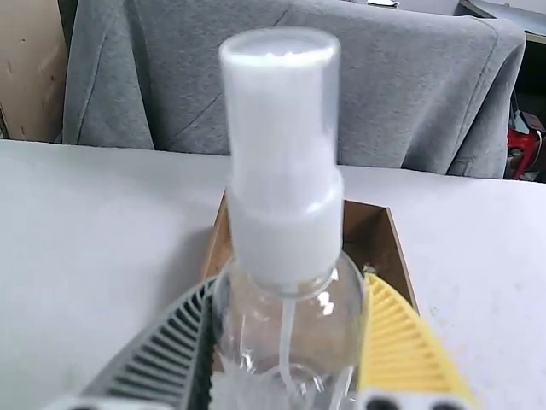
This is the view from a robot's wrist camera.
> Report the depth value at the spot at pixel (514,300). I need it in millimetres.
About 356 mm.
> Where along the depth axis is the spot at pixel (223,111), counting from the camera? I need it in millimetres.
That's 419 mm.
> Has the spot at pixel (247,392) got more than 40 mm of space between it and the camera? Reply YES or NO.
YES
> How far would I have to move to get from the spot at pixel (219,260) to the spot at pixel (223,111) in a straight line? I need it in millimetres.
190 mm or so.
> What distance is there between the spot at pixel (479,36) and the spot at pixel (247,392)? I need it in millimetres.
Looks like 436 mm.
